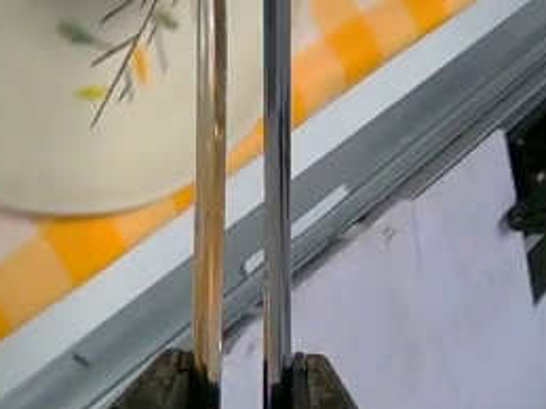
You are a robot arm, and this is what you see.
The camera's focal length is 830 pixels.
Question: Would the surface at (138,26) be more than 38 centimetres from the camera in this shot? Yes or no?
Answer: no

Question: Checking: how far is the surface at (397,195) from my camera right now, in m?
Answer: About 0.421 metres from the camera.

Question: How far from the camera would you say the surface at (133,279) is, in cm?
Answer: Roughly 31.7 centimetres.

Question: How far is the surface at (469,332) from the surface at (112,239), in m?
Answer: It's about 0.250 metres.

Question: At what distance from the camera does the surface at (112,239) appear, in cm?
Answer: The surface at (112,239) sits about 29.8 centimetres away.

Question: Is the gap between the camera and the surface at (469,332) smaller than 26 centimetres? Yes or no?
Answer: no

